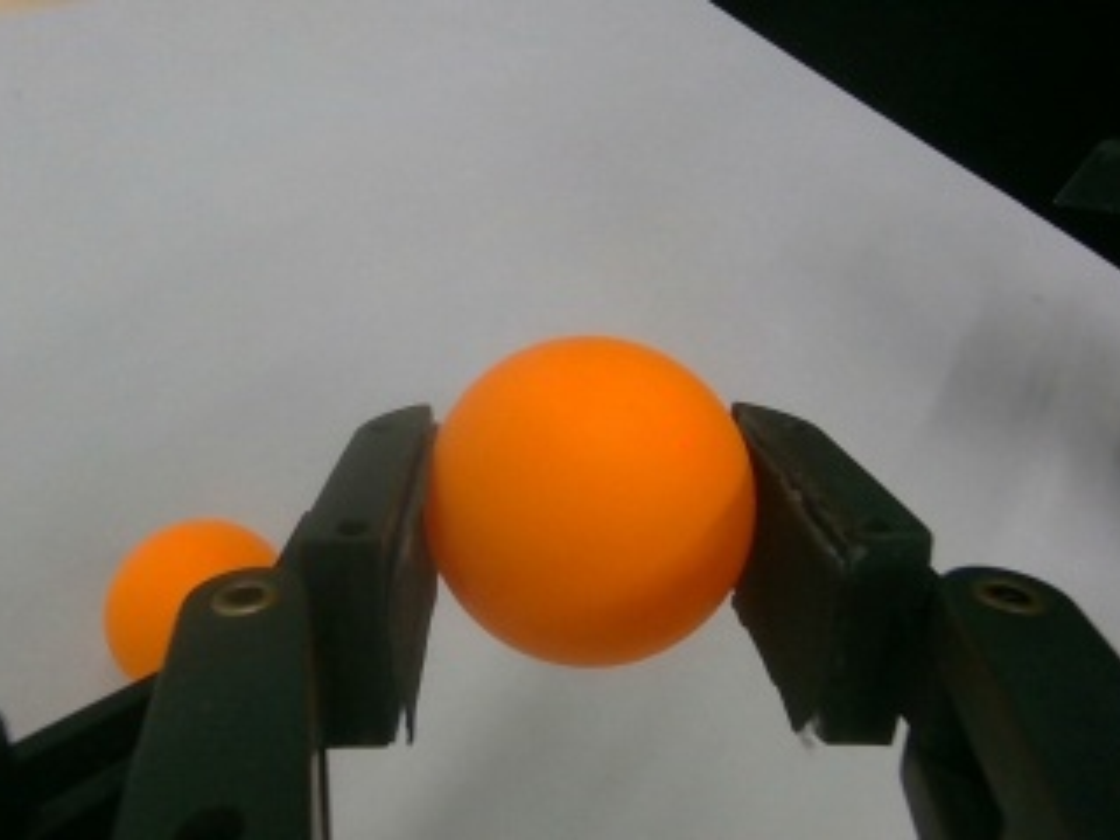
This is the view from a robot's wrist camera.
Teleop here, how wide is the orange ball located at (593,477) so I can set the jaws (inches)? 1.3 in
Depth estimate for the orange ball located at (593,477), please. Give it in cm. 7.0 cm
